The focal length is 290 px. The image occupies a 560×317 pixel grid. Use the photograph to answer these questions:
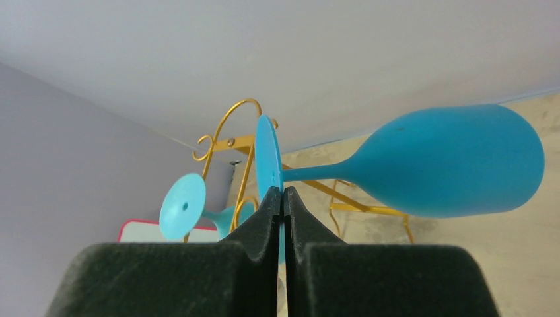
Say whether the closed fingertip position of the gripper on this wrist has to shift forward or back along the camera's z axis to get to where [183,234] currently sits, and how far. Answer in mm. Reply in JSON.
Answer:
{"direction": "forward", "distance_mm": 142}

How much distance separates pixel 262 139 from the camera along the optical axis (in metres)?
0.180

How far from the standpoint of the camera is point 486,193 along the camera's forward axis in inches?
6.61

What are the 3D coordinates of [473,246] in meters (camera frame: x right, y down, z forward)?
(0.267, 0.119, 0.403)

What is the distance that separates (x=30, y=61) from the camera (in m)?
0.560

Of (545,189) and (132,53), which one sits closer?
(545,189)

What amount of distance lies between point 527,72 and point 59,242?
2.991ft

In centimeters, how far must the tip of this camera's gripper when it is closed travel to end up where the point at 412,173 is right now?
7.9

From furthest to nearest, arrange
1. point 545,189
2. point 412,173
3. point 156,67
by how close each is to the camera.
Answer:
point 156,67 → point 545,189 → point 412,173

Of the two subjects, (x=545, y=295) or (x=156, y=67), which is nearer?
(x=545, y=295)

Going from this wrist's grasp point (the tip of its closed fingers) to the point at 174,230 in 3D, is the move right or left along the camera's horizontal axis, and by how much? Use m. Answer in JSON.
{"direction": "left", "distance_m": 0.115}

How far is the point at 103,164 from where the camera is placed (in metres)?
0.704

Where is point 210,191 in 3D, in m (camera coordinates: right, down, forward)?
(-0.237, 0.088, 0.906)

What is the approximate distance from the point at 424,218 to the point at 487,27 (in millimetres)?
283

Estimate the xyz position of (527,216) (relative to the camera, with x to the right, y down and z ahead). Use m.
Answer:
(0.319, 0.070, 0.373)

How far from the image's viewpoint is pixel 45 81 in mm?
632

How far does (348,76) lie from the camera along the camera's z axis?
0.450m

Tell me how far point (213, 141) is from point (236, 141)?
0.047 meters

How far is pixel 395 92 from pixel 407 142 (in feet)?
1.096

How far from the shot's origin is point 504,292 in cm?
36.2

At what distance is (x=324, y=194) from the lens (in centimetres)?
62.8

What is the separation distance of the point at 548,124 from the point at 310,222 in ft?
1.545

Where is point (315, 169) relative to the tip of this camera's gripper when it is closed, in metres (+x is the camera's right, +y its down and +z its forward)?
(0.020, -0.011, 0.027)

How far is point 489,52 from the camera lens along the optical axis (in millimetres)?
365

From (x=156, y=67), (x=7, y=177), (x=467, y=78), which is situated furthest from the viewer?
(x=7, y=177)

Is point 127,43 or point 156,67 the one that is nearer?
point 127,43
